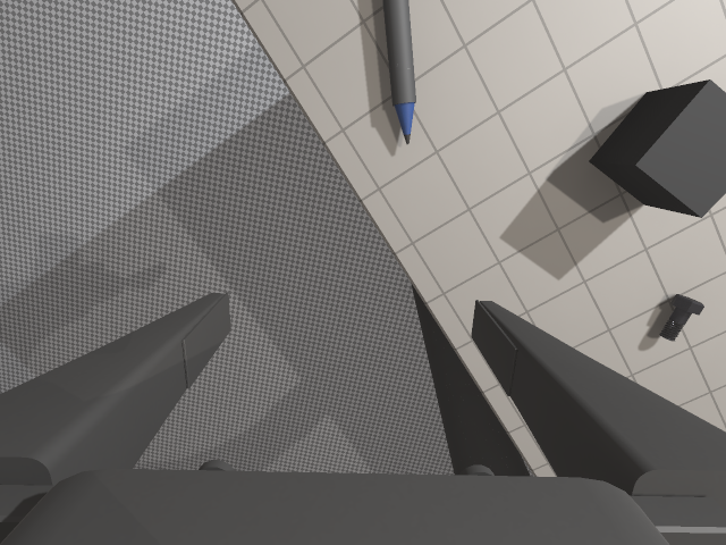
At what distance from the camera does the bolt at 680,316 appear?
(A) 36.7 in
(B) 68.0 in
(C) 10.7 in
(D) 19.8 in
(C)
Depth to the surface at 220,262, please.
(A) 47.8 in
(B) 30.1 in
(A)
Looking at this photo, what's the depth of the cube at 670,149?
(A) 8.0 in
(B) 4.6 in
(A)
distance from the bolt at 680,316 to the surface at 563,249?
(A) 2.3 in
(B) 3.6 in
(B)
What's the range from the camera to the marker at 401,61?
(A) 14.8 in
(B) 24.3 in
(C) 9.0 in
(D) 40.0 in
(C)
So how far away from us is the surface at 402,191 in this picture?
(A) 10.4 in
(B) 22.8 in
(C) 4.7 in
(A)
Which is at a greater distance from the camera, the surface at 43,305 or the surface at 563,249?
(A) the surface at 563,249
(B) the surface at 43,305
(B)
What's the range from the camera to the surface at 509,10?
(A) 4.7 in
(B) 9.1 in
(B)
